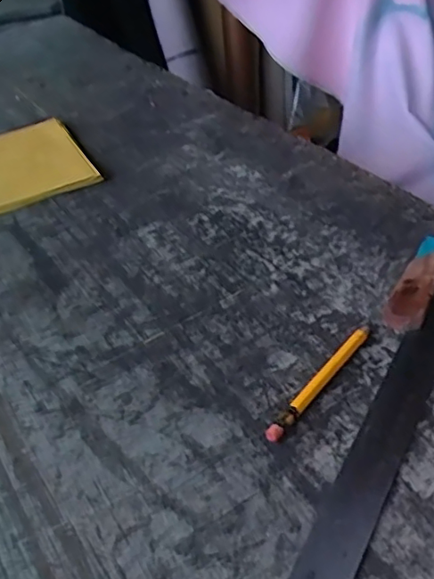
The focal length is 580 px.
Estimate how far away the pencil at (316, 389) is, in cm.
38.5
